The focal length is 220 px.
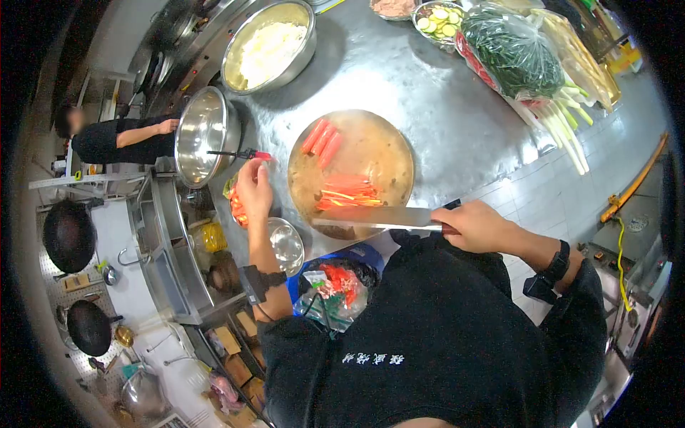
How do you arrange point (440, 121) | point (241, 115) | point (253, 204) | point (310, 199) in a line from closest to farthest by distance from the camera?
point (253, 204) < point (440, 121) < point (310, 199) < point (241, 115)

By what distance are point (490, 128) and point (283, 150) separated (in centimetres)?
60.1

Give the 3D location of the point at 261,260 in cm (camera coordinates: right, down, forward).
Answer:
(-15.1, 9.8, 37.5)

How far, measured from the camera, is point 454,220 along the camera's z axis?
0.310m

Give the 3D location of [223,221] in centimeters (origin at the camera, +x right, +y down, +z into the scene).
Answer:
(-46.5, 5.5, 76.3)

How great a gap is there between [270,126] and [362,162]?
0.351m

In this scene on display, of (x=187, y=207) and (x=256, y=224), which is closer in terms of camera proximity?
(x=256, y=224)

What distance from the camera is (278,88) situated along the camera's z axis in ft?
2.050

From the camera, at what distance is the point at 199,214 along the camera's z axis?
1497 millimetres

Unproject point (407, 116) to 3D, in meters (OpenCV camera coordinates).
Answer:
(0.167, -0.236, 0.519)

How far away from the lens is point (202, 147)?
0.744 metres

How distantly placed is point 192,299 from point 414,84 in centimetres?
157.2

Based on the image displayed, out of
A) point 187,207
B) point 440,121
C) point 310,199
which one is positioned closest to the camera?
point 440,121

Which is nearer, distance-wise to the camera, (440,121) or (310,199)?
(440,121)

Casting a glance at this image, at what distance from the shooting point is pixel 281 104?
0.634 meters

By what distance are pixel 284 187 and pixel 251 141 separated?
21.4 cm

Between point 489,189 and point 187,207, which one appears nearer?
point 489,189

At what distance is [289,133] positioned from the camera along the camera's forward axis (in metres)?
0.638

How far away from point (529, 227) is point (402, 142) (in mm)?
1088

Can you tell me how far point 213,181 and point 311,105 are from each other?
1.596 ft

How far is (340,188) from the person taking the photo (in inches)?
21.70

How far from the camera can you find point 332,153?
55.0cm

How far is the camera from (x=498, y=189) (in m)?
1.047
